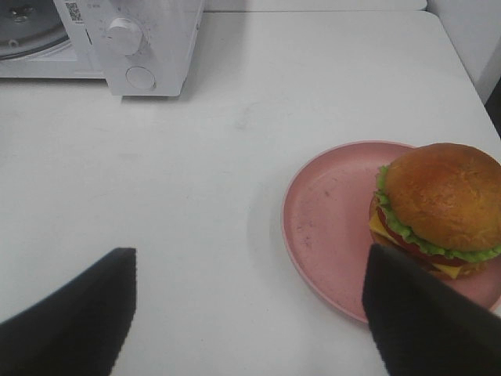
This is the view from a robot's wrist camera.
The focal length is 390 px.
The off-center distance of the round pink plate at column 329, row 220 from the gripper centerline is 3.4 in right.
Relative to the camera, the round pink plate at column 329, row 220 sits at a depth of 15.7 in.
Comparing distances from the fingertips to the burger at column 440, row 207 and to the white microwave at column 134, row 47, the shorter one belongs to the burger.
